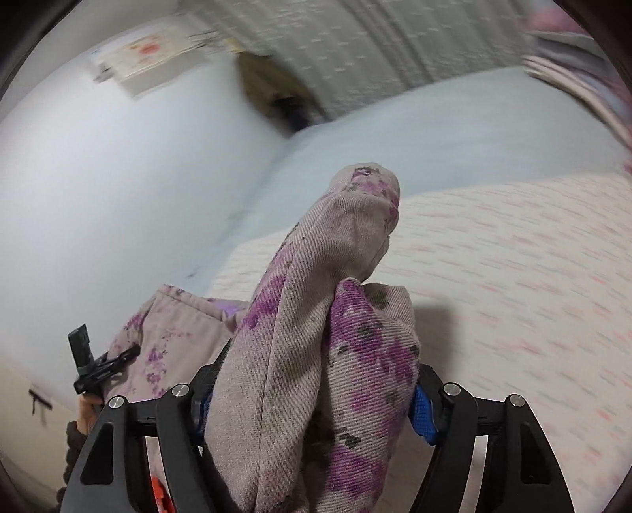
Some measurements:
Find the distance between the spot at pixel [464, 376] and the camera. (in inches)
7 in
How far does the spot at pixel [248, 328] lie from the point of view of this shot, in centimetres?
7 cm
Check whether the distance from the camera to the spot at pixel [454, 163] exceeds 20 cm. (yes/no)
yes
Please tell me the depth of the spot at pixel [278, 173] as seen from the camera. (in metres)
1.05 m
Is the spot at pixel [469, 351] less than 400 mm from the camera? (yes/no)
yes
